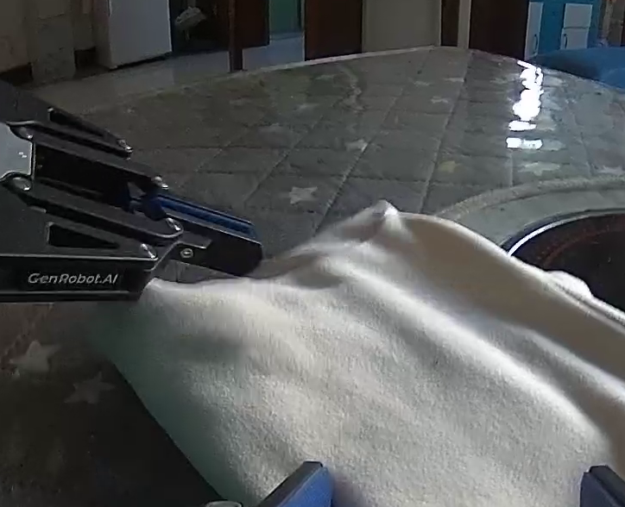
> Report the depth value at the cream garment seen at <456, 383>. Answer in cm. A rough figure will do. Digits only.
20
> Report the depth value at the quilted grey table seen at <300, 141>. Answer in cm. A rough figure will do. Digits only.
49
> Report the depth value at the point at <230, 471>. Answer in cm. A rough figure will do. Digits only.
17
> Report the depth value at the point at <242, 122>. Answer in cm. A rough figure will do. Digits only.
55
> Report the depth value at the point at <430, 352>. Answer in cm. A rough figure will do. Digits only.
21
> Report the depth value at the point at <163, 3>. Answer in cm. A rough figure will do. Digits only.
443
